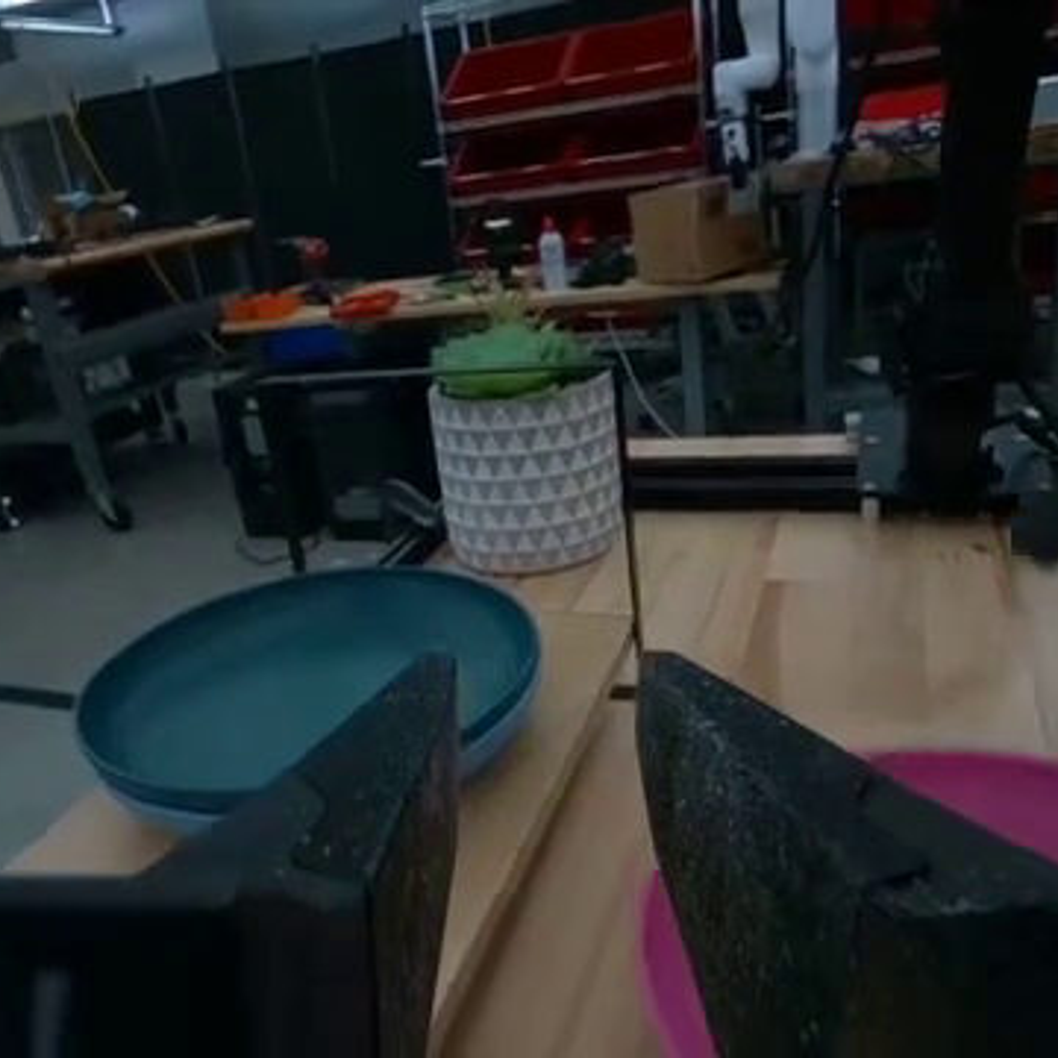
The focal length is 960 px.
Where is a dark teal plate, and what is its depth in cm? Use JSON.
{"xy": [310, 683], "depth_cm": 45.2}
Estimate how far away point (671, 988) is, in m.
0.30
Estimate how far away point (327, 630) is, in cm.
47.8
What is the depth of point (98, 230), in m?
4.17
